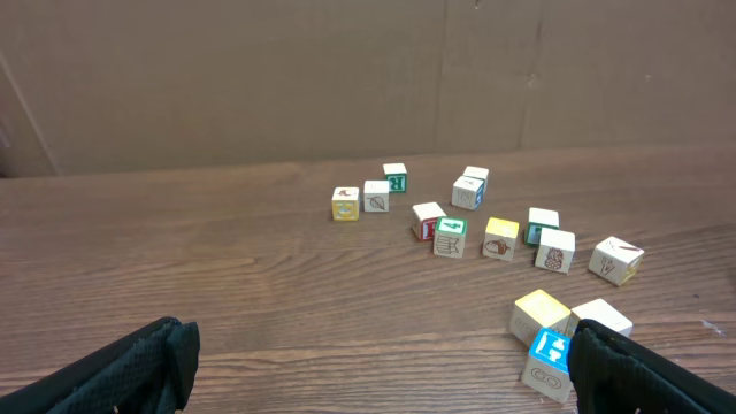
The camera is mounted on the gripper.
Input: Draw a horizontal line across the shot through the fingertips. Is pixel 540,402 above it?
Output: No.
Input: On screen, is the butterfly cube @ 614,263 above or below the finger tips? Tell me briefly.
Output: In the image, the butterfly cube @ 614,263 is above the finger tips.
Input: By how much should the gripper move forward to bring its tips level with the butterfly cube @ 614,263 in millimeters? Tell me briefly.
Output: Roughly 213 mm.
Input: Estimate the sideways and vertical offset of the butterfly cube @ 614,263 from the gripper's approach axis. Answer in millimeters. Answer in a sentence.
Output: To line the gripper up with the butterfly cube @ 614,263 in its own frame, it should move 224 mm to the right and 123 mm down.
